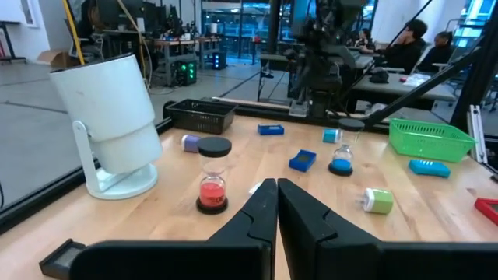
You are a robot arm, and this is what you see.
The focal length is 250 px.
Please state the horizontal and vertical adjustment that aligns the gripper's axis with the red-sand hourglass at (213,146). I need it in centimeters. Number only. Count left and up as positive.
+5.8, -5.7
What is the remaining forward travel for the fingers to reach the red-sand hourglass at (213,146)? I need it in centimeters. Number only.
20.0
